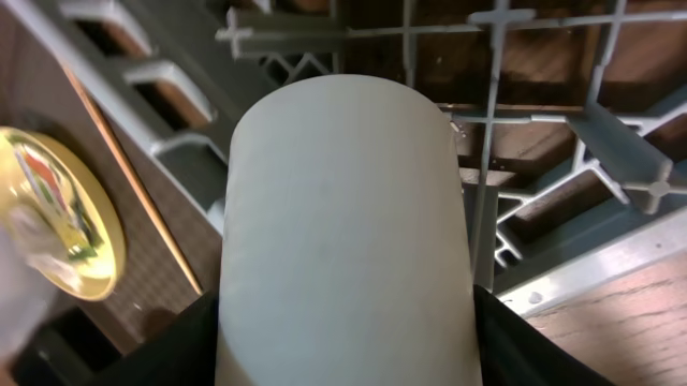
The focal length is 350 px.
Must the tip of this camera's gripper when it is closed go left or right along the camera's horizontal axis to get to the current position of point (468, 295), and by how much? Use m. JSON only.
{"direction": "right", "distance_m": 0.030}

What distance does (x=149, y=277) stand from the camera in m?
0.34

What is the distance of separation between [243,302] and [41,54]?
32.5 cm

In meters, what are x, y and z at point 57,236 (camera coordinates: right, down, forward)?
(-0.295, 0.047, 0.359)

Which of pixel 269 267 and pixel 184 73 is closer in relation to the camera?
pixel 269 267

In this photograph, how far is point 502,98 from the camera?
0.531 ft

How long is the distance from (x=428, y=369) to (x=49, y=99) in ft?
1.20

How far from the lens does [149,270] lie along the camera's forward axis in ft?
1.10

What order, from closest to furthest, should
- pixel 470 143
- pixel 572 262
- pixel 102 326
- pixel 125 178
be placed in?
pixel 572 262 < pixel 470 143 < pixel 125 178 < pixel 102 326

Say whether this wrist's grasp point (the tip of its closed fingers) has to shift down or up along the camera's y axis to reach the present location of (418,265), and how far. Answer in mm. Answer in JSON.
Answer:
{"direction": "up", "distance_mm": 20}

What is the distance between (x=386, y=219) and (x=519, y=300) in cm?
12.4

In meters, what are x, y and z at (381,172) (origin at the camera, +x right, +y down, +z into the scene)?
(0.009, -0.004, 0.076)

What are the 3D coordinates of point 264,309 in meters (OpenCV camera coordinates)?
(-0.015, 0.024, 0.070)

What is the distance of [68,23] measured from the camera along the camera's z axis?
138 mm

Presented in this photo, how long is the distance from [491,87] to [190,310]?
0.14m

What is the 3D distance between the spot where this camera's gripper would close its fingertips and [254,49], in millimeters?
91

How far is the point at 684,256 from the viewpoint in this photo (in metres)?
0.16

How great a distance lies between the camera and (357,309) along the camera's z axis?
0.07 m

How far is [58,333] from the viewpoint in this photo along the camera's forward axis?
0.39 metres

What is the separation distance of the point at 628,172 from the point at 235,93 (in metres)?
0.15

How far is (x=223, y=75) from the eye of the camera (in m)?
0.17

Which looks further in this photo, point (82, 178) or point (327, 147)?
point (82, 178)

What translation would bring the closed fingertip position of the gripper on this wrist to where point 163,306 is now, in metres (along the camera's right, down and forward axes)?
(-0.179, 0.081, 0.256)

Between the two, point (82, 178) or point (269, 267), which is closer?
point (269, 267)

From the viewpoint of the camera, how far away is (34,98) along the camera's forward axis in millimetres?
301

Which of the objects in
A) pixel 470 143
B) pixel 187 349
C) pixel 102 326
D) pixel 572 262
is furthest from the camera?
pixel 102 326
